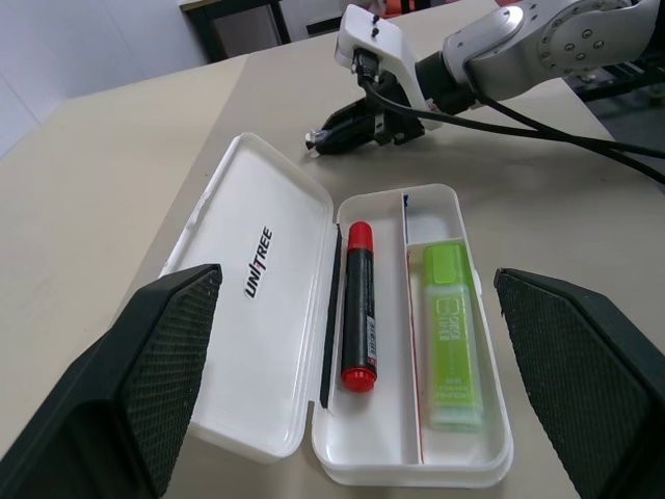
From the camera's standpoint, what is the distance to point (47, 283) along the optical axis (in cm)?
35.4

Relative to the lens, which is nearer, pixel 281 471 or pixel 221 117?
pixel 281 471

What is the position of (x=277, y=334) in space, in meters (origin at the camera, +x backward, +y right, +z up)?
(-0.209, -0.027, -0.042)

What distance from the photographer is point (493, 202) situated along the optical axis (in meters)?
0.291

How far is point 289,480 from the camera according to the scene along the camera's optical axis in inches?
7.49

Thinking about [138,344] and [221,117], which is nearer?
[138,344]

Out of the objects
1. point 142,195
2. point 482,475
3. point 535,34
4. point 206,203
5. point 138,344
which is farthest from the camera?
point 142,195

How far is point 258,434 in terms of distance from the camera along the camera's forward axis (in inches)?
6.62

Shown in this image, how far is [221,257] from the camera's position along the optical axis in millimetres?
203

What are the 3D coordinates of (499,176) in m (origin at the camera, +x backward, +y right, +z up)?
(-0.308, 0.126, 0.056)

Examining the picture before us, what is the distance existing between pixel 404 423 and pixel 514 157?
8.89 inches

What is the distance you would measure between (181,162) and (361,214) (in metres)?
0.246

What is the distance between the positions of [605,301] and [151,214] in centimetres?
38.9

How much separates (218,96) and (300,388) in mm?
485

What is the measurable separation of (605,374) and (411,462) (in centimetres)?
13.9

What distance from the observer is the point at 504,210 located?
0.282 metres

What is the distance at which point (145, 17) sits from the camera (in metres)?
0.925

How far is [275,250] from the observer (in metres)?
0.240

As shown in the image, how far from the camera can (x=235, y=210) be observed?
22.9 cm

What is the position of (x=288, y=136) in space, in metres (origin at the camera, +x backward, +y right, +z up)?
(-0.429, -0.046, 0.119)

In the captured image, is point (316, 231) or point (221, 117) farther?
point (221, 117)

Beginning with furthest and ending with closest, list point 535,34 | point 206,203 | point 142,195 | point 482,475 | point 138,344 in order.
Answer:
1. point 142,195
2. point 535,34
3. point 206,203
4. point 482,475
5. point 138,344

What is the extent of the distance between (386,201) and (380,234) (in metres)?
0.028
